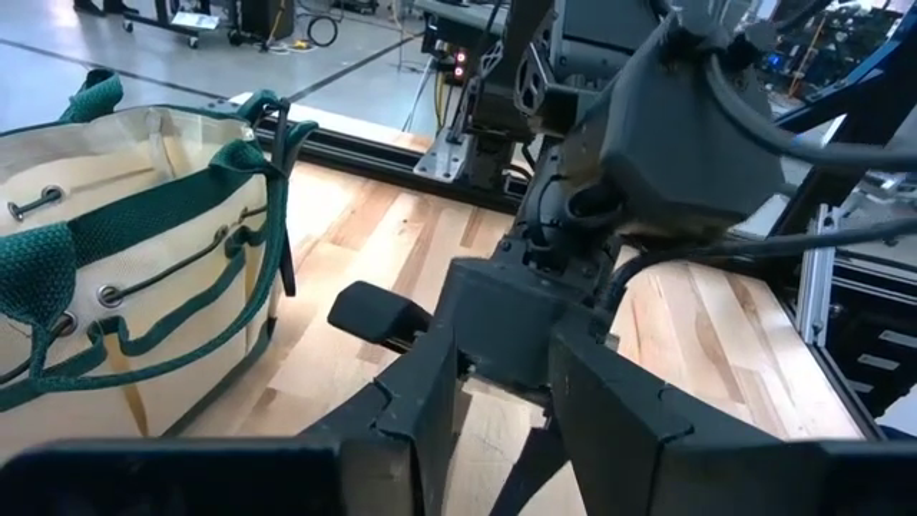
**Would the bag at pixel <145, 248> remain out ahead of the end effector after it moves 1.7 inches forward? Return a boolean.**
true

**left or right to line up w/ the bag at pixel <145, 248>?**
left

